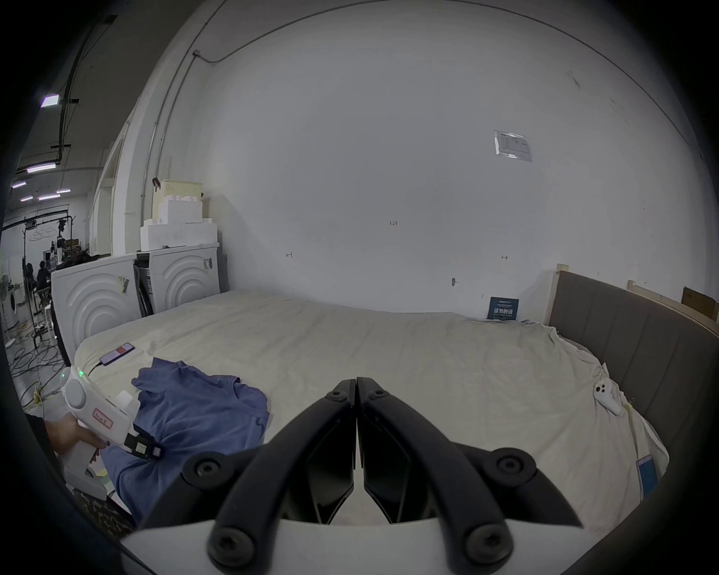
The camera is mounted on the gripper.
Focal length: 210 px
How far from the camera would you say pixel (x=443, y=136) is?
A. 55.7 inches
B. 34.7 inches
B. 34.7 inches
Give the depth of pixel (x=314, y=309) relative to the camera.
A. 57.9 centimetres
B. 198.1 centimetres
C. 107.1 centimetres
C. 107.1 centimetres
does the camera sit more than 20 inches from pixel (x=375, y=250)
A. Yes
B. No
A. Yes
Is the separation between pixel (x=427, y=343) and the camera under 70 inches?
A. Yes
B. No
A. Yes
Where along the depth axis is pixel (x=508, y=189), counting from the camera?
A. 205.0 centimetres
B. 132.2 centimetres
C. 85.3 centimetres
C. 85.3 centimetres
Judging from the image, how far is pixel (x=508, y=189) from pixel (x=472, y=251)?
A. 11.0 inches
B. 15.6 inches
B. 15.6 inches
